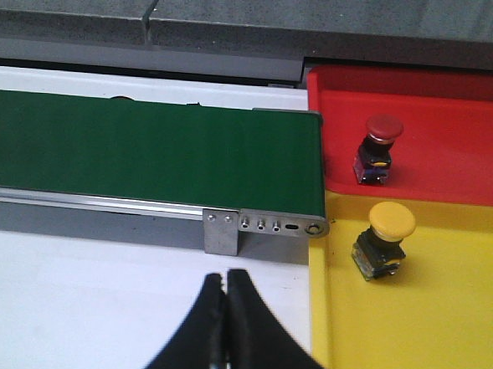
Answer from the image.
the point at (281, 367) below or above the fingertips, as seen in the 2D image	below
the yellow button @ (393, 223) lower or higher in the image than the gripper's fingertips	higher
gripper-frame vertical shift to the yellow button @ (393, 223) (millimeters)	down: 76
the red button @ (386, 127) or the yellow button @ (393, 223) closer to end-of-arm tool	yellow button
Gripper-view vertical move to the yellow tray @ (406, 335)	down
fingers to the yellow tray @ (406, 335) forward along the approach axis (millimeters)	196
